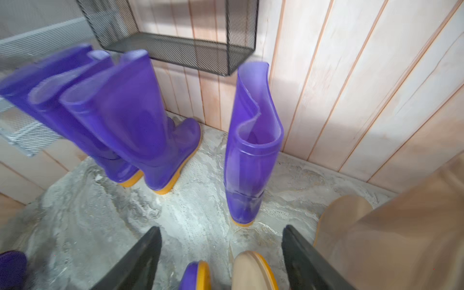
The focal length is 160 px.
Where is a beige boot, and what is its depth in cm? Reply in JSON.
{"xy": [252, 273], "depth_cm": 23.5}
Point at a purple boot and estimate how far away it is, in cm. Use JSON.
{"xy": [115, 102], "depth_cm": 24.1}
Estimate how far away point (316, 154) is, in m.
0.445
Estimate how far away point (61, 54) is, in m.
0.310
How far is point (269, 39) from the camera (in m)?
0.336
